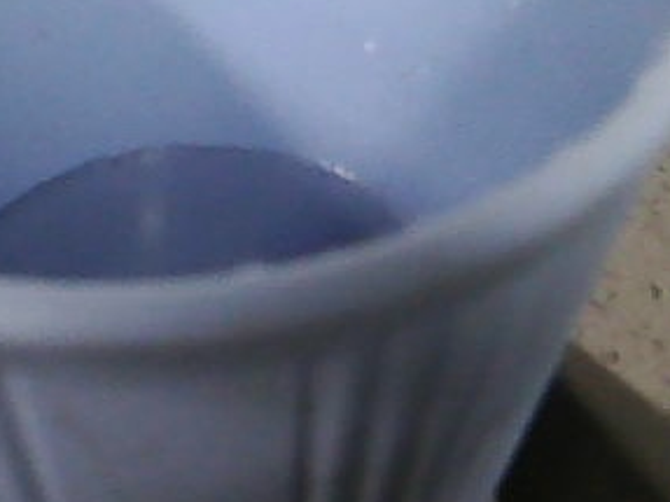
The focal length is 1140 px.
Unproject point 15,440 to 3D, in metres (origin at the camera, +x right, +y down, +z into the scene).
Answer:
(-0.019, 0.011, 0.068)

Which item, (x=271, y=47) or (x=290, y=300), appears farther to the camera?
(x=271, y=47)

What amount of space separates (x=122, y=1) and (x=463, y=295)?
0.074 m

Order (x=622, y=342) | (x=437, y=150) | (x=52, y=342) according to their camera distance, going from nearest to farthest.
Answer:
(x=52, y=342)
(x=437, y=150)
(x=622, y=342)

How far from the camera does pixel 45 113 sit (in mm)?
129

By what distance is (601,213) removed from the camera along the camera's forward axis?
7.0 centimetres

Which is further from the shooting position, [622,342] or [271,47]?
[622,342]

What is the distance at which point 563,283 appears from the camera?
7.5cm

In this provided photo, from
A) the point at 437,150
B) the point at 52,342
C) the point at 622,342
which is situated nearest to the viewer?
the point at 52,342

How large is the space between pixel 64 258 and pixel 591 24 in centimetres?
6.7

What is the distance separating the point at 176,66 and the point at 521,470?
0.192 ft

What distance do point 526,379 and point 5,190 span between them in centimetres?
7.1

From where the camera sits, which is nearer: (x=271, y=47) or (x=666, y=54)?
(x=666, y=54)

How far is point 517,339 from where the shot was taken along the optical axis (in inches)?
2.98

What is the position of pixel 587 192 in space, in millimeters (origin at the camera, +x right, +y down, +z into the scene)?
(14, -3, 67)

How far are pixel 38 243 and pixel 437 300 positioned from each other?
0.079 m

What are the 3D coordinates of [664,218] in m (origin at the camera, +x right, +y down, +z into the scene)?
(0.056, -0.006, 0.208)

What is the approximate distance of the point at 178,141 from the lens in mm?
141

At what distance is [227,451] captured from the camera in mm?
70

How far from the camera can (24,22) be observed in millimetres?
120

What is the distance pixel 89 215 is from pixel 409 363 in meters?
0.076

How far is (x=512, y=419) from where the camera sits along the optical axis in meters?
0.088

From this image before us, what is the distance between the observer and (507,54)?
0.356 ft
